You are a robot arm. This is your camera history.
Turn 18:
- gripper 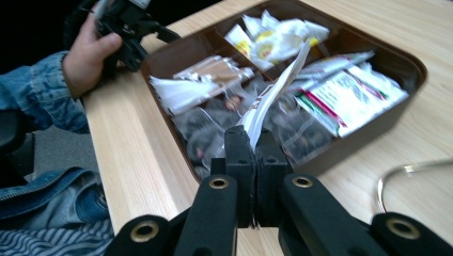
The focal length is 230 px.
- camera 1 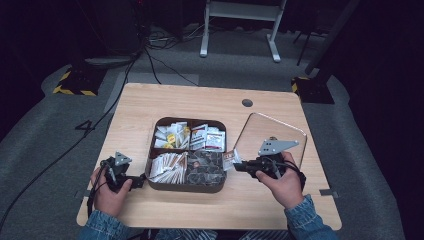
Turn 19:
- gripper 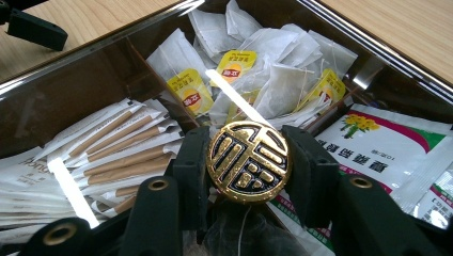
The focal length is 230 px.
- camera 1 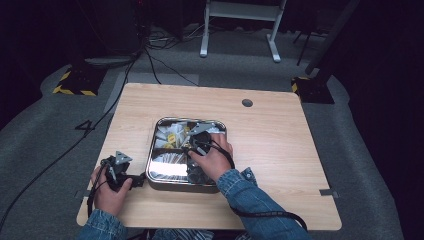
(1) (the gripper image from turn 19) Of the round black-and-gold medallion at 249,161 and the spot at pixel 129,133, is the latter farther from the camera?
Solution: Yes
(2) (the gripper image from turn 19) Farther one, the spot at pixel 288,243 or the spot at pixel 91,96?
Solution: The spot at pixel 91,96
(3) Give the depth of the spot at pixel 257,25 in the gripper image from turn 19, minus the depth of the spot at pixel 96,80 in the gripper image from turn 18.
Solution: -178 mm
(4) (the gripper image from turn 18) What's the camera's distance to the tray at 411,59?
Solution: 237 mm
